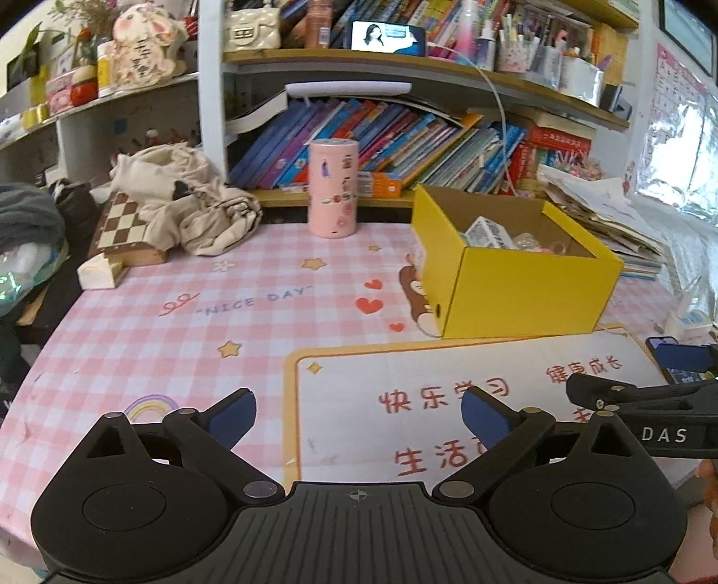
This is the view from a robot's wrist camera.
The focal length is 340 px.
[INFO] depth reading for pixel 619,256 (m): 0.53
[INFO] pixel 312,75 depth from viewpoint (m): 0.62
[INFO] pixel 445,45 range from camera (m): 0.50
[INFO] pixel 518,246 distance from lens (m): 0.46
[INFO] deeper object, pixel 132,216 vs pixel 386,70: pixel 386,70
